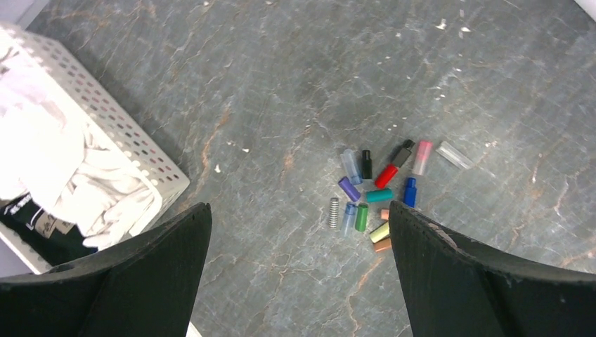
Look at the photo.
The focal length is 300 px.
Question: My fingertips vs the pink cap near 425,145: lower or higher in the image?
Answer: lower

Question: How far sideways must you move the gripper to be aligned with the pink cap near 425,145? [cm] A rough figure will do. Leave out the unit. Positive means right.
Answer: 14

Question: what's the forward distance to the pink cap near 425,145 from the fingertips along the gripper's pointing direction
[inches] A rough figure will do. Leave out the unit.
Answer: 6

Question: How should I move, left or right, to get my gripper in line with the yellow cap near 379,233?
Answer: right

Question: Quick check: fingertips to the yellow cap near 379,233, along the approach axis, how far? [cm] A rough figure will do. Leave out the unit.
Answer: 9

